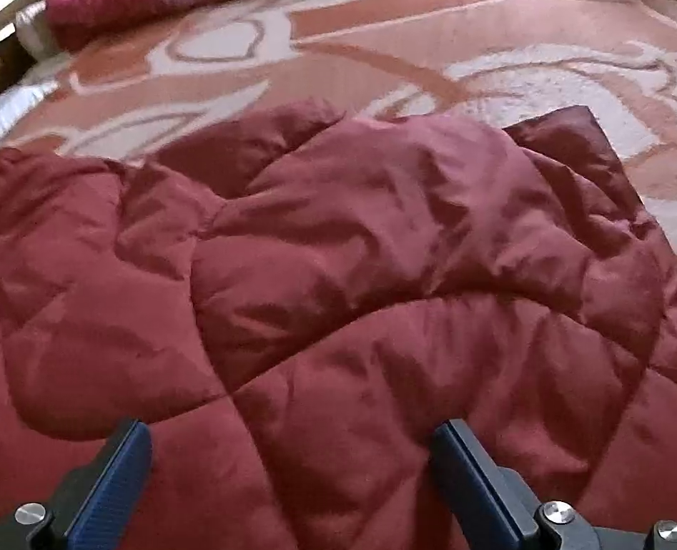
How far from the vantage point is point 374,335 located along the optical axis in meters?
0.14

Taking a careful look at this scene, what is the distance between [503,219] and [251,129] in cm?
13.3

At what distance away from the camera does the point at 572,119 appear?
0.715ft

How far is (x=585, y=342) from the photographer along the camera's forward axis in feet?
0.44

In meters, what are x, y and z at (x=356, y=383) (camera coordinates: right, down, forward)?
(0.005, 0.031, 0.125)

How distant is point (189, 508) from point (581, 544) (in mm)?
101

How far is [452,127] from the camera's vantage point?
20.0 cm

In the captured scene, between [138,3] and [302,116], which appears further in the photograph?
[138,3]

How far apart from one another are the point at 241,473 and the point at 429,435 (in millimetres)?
54

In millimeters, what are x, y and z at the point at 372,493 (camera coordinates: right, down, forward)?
(10, 57, 106)

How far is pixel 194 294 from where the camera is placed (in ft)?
0.51

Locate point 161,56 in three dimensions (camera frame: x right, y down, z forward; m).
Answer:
(-0.314, -0.415, 0.702)

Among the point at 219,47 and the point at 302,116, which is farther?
the point at 219,47

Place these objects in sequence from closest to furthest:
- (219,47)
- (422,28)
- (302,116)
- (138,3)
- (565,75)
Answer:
(302,116), (565,75), (422,28), (219,47), (138,3)

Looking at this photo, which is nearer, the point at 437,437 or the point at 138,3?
the point at 437,437

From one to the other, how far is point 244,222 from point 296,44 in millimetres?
507

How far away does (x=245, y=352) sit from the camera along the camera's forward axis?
13.7 cm

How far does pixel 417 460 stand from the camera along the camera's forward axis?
110mm

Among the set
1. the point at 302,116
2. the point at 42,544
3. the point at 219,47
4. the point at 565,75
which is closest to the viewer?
the point at 42,544

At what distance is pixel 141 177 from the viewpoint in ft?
0.77

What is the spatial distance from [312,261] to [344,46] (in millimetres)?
487

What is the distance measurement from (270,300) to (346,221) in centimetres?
4.3

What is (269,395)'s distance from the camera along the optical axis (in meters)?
0.13
